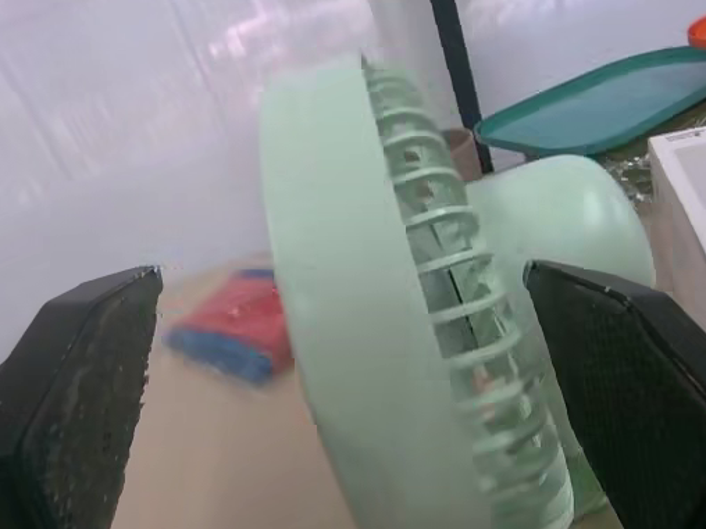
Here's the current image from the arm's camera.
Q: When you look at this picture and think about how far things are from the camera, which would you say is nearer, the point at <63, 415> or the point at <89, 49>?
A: the point at <63, 415>
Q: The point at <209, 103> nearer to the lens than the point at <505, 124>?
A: no
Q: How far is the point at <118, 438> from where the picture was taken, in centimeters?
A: 7.6 cm
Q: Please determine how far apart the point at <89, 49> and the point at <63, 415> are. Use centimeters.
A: 68.8 cm
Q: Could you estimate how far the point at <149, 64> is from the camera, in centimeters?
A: 64.2 cm
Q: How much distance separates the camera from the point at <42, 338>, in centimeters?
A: 6.6 cm
